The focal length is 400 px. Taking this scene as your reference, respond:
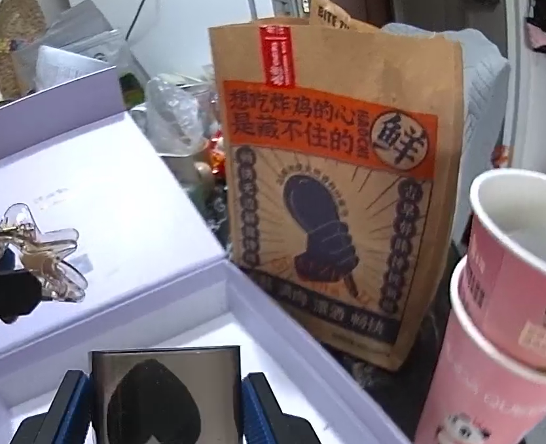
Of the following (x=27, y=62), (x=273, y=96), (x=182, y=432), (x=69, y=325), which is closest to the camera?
(x=182, y=432)

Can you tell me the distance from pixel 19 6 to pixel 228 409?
759 millimetres

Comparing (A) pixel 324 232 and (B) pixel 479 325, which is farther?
(A) pixel 324 232

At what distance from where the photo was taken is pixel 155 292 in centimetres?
29.5

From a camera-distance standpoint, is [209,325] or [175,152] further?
[175,152]

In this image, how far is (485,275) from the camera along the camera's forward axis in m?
0.14

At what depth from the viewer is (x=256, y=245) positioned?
1.009ft

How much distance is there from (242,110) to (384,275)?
13.9cm

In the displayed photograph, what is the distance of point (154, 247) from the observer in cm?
31.5

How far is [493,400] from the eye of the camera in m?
0.15

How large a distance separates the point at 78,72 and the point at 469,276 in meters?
0.53

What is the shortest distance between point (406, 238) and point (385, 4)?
382.6 centimetres

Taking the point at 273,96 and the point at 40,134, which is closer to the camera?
the point at 273,96

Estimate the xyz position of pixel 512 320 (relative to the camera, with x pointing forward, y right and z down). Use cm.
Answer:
(13.1, 9.4, 3.2)

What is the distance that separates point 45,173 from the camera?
0.34 meters

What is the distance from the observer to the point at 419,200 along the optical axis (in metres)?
0.22

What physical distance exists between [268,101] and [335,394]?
7.23 inches

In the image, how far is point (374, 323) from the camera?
0.28 meters

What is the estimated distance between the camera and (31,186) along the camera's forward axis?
0.33 m

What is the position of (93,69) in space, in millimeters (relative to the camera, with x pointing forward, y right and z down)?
(495, -235, -222)

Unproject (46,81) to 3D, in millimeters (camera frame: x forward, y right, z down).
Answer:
(505, -319, -221)

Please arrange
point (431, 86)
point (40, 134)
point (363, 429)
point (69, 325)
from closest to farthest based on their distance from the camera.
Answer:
point (431, 86), point (363, 429), point (69, 325), point (40, 134)

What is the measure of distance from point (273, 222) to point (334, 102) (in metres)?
0.10
